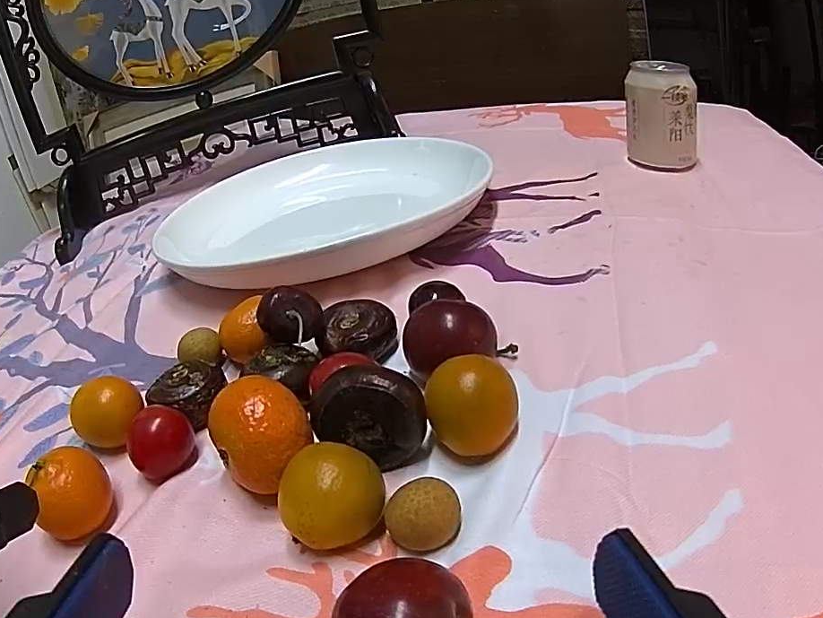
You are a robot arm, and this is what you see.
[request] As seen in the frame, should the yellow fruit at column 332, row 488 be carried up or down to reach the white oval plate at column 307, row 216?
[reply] Up
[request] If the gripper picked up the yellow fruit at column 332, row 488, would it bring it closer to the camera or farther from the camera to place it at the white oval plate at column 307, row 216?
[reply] Farther
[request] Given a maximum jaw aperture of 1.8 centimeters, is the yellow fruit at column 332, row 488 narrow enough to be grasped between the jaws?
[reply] No
